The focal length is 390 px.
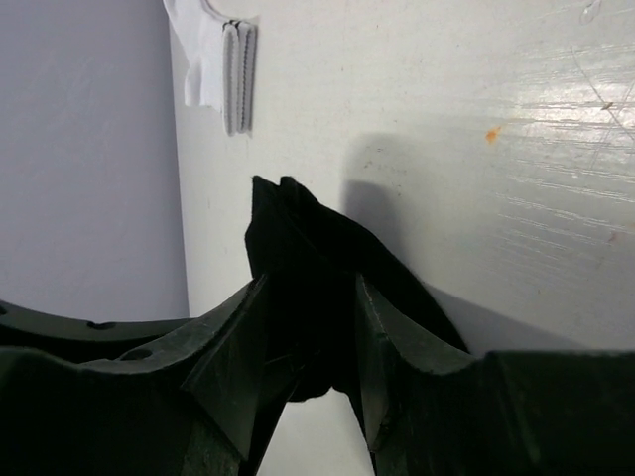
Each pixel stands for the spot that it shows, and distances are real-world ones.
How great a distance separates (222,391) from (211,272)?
1.358 ft

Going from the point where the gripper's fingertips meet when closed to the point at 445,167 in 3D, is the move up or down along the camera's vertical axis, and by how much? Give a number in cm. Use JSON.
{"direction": "up", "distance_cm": 4.0}

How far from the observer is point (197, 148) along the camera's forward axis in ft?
1.544

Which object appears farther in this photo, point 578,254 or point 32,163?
point 32,163

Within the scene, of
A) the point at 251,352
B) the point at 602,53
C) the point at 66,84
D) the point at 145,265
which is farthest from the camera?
the point at 145,265

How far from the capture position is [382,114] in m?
0.148

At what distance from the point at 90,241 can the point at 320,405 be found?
1.856 ft

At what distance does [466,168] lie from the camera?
0.116 m

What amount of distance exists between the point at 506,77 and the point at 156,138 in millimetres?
642

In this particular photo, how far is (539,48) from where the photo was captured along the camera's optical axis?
0.302 feet

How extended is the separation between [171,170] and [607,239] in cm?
67.4

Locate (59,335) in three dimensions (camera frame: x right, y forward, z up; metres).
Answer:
(-0.085, 0.122, -0.032)

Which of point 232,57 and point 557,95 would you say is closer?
point 557,95

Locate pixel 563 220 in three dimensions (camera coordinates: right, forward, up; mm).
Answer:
(56, 92, 4)

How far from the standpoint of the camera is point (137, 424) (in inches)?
2.08

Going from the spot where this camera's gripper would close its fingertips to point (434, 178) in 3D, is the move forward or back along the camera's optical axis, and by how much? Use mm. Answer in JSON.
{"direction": "back", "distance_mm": 21}

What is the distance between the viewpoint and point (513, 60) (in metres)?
0.098

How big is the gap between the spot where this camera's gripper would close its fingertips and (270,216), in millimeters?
30

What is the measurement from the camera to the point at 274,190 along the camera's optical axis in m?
0.152

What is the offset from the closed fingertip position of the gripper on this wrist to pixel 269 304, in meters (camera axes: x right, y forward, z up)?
(-0.015, -0.007, -0.007)

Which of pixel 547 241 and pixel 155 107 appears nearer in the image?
pixel 547 241

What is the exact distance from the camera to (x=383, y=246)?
155 mm

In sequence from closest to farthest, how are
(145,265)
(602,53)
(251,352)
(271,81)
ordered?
(602,53) < (251,352) < (271,81) < (145,265)

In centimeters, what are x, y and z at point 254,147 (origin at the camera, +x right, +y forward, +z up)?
(-5.2, 28.5, 6.5)

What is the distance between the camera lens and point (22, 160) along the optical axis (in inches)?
22.29

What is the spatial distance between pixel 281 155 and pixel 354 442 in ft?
0.548
